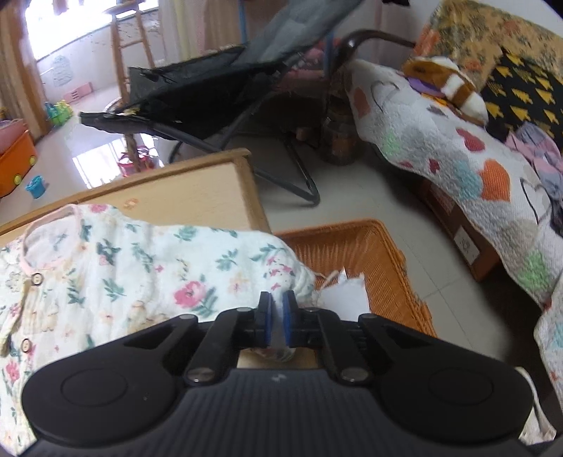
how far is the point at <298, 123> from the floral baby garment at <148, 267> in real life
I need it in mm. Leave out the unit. 1107
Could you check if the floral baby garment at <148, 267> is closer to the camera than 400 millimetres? yes
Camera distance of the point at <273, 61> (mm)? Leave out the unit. 535
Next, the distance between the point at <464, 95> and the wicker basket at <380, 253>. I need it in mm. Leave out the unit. 602
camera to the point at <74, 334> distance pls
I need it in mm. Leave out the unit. 144
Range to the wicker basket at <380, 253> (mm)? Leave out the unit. 596
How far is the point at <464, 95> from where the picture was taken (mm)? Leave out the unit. 587
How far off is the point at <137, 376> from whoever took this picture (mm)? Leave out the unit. 49
